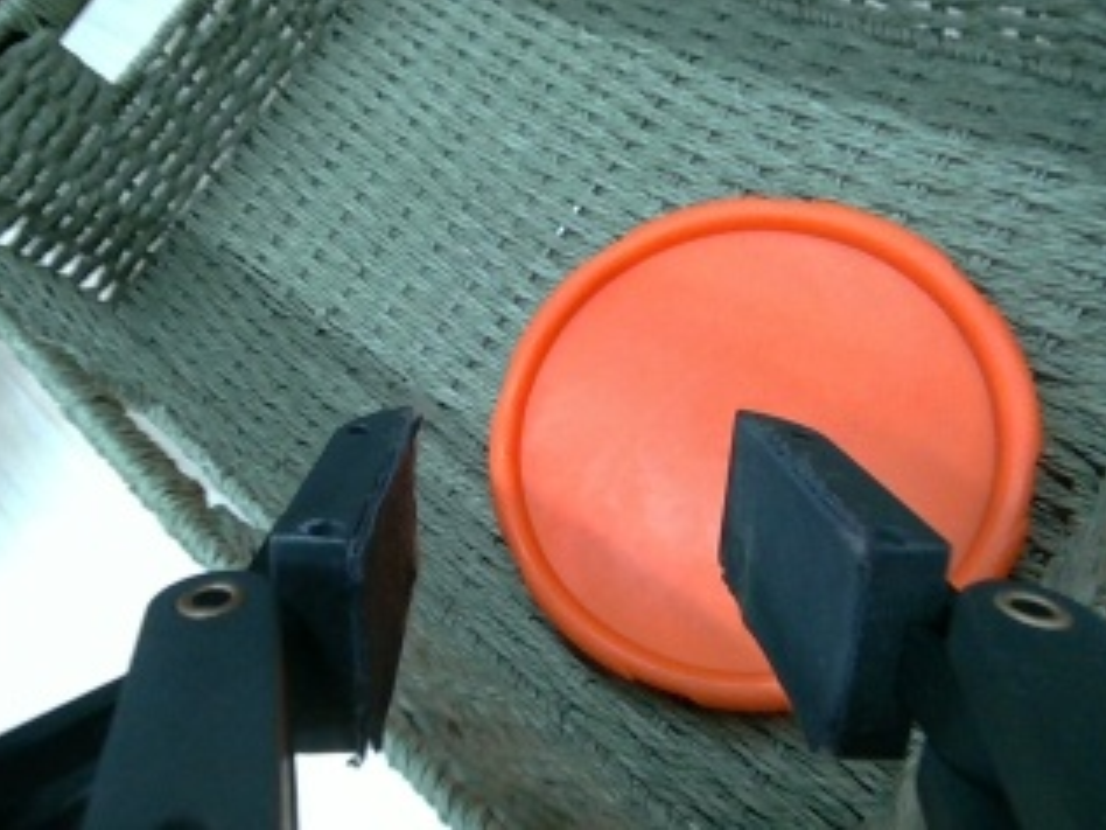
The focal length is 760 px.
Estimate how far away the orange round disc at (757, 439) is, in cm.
20.7
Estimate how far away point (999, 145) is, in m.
0.23
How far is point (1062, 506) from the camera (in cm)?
19.8
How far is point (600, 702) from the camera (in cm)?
22.6
